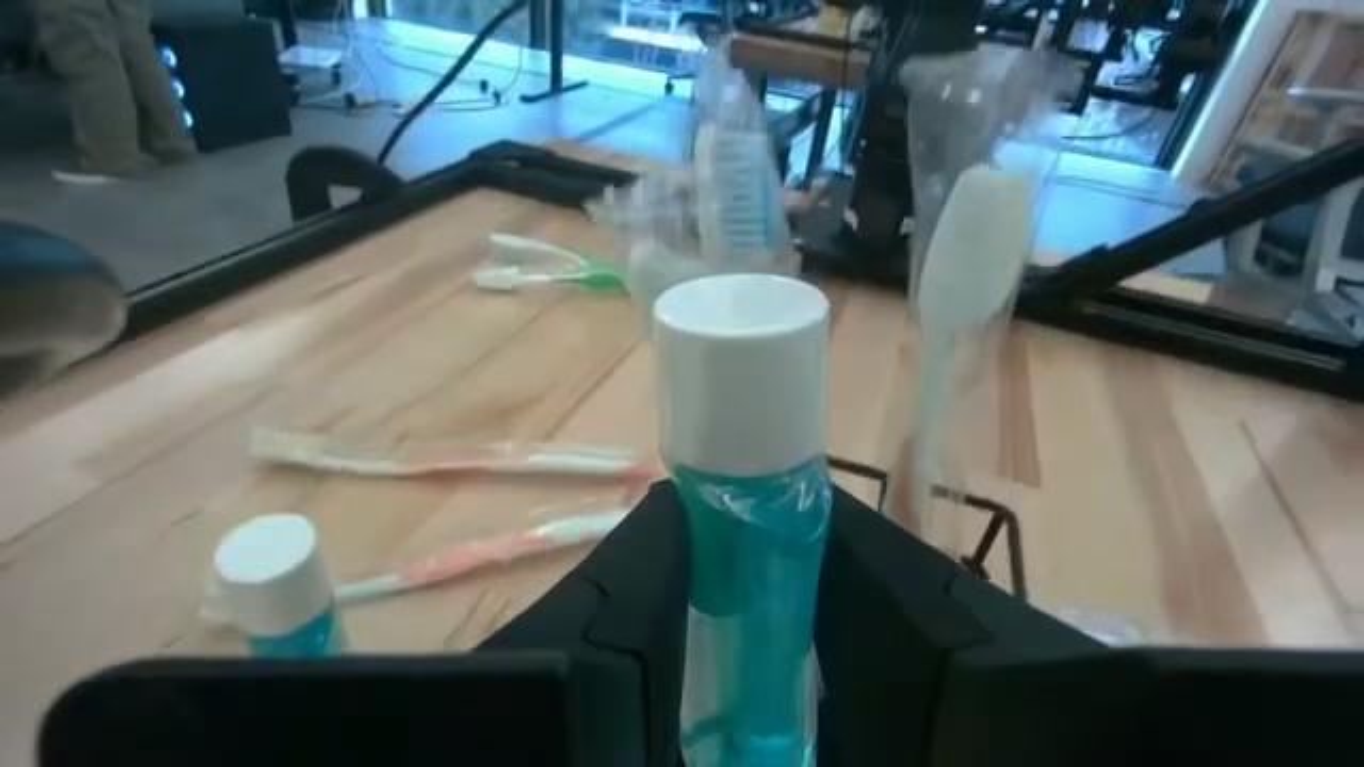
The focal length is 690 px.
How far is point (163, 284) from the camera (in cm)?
40.0
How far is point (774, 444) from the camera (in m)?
0.087
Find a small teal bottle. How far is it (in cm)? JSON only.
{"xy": [269, 580], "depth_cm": 15.7}
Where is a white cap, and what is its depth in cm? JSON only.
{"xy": [742, 384], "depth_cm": 8.4}
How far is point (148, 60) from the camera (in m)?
2.500
